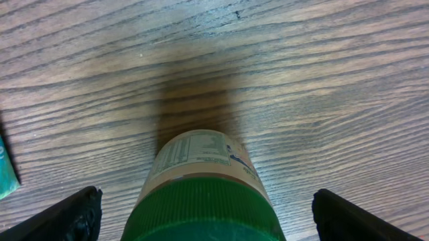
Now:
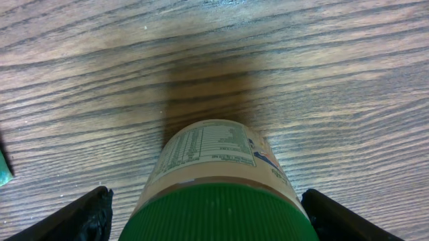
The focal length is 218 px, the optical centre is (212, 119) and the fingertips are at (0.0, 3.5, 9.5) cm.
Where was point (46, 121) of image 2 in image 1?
[53, 134]
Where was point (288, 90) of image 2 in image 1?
[260, 104]
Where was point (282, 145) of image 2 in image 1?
[257, 150]
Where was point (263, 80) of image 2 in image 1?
[239, 96]
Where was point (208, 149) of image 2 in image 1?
[194, 153]
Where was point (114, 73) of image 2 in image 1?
[114, 92]
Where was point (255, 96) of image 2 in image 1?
[233, 109]
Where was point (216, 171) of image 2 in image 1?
[200, 169]
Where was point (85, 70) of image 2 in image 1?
[89, 90]
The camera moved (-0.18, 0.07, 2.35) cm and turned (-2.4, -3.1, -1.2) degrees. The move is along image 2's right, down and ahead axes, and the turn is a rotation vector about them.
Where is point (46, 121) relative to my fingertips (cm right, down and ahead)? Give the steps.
In image 1: (53, 134)
Lens distortion: small
Corrected for the turn = (53, 134) rotated by (2.4, 3.1, 1.2) degrees = (70, 121)
Disparity in x = 70 - 46 = 24 px
Pixels from centre = 70 - 212 = -142 px
Depth = (focal length × move right - pixels from centre × move ahead) / disparity = (218 × (-0.18) - (-142) × 2.35) / 24 = (-39.24 - (-333.7)) / 24 = 294.46 / 24 = 12.3 cm
Right of the camera = (x - centre x) × depth / focal length = (46 - 212) × 12.3 / 218 = -9.4 cm
Down from the camera = (y - centre y) × depth / focal length = (121 - 119) × 12.3 / 218 = 0.1 cm
From the fingertips = (right, down, depth) - fingertips = (-9.4, 0.1, 12.3) - (0.0, 3.5, 9.5) = (-9.4, -3.4, 2.8) cm
Between the fingers? no
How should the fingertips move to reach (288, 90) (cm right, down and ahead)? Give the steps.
In image 1: (260, 104)
Lens distortion: small
Corrected for the turn = (260, 104) rotated by (2.4, 3.1, 1.2) degrees = (273, 96)
Disparity in x = 273 - 288 = -15 px
Pixels from centre = 273 - 212 = 61 px
Depth = (focal length × move right - pixels from centre × move ahead) / disparity = (218 × (-0.18) - 61 × 2.35) / (-15) = (-39.24 - 143.35) / (-15) = -182.59 / (-15) = 12.2 cm
Right of the camera = (x - centre x) × depth / focal length = (288 - 212) × 12.2 / 218 = 4.3 cm
Down from the camera = (y - centre y) × depth / focal length = (90 - 119) × 12.2 / 218 = -1.6 cm
From the fingertips = (right, down, depth) - fingertips = (4.3, -1.6, 12.2) - (0.0, 3.5, 9.5) = (4.3, -5.1, 2.7) cm
Between the fingers? no
